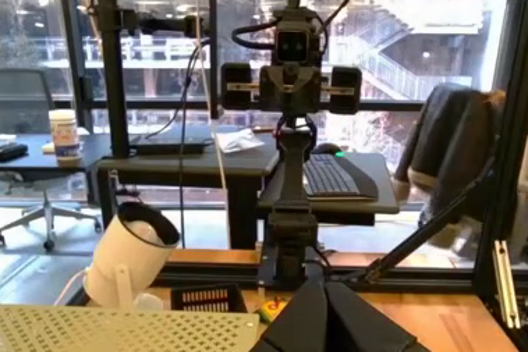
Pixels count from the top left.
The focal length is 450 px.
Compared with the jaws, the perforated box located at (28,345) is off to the left.
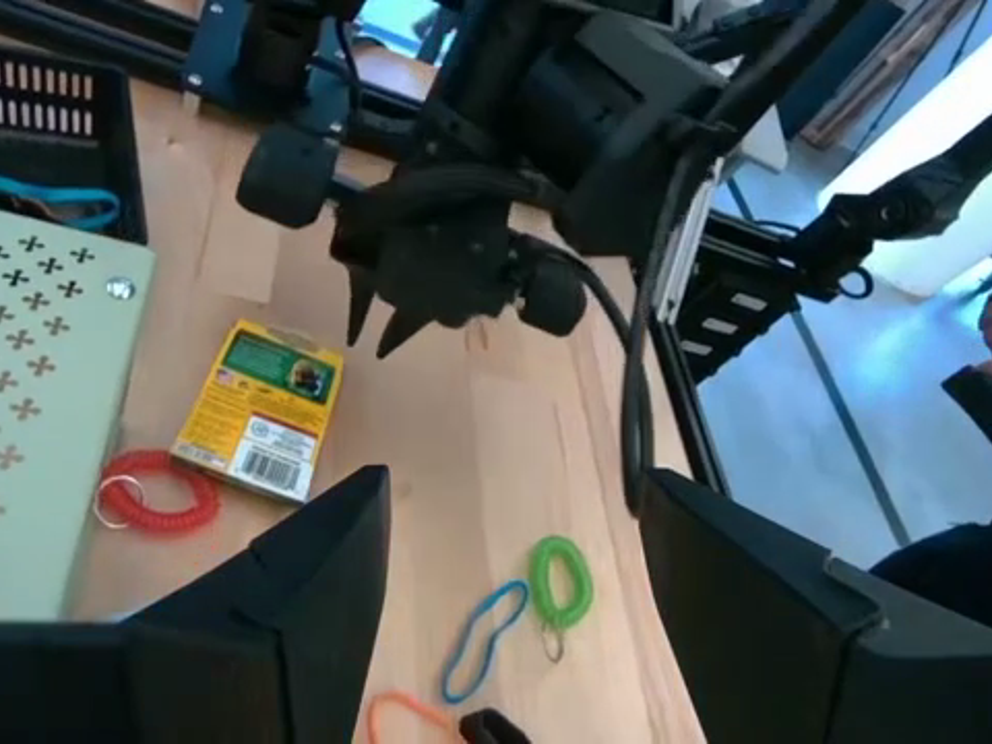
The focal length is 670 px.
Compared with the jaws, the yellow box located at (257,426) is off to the left.
